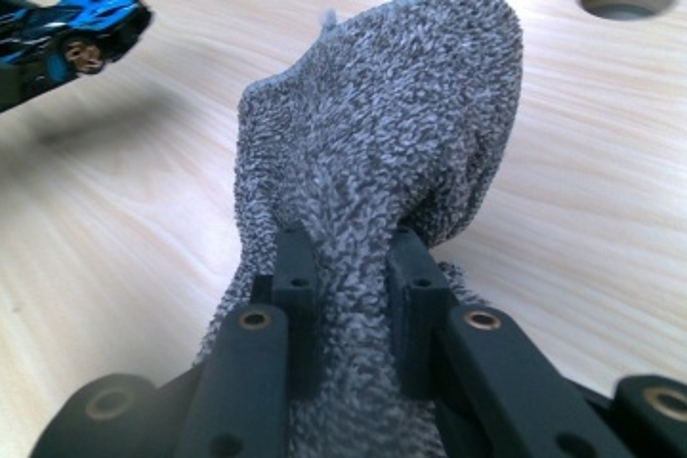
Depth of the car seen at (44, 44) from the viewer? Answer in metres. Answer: ~0.218 metres
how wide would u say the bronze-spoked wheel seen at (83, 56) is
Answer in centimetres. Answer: ~2.0 centimetres
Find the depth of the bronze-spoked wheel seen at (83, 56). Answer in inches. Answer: ~8.9 inches
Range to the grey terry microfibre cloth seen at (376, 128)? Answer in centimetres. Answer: ~9.4 centimetres
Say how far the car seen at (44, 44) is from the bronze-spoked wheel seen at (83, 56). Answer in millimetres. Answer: ~18 millimetres
